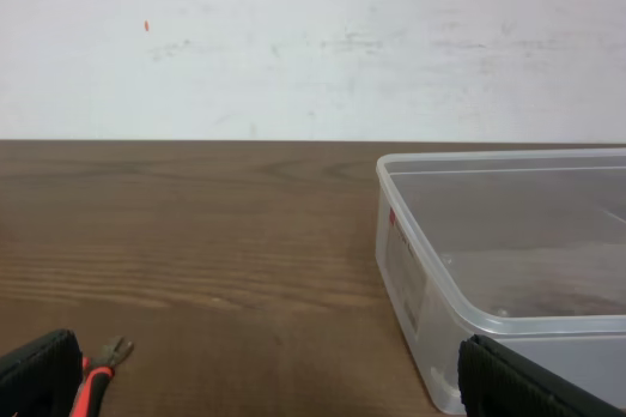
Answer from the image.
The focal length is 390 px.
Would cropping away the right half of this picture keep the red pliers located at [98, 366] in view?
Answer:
yes
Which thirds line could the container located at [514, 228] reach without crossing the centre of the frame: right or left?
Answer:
right
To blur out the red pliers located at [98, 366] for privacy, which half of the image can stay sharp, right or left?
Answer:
right
